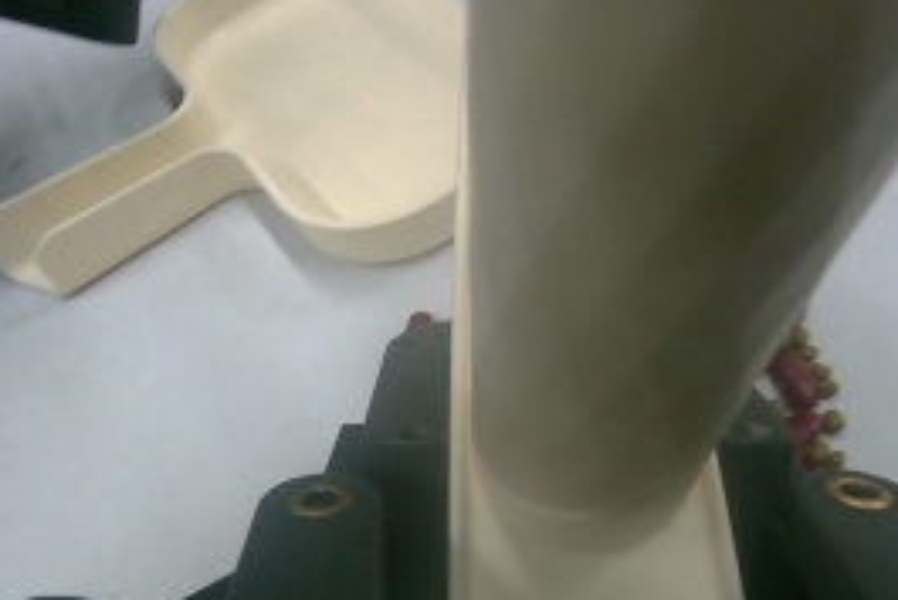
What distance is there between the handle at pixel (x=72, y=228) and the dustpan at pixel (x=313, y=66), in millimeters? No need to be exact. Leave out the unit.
110

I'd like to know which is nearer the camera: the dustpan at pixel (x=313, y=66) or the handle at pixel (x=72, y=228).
handle

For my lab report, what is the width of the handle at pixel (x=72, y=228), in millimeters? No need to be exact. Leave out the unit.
33

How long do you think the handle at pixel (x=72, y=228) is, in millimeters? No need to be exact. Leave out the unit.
80

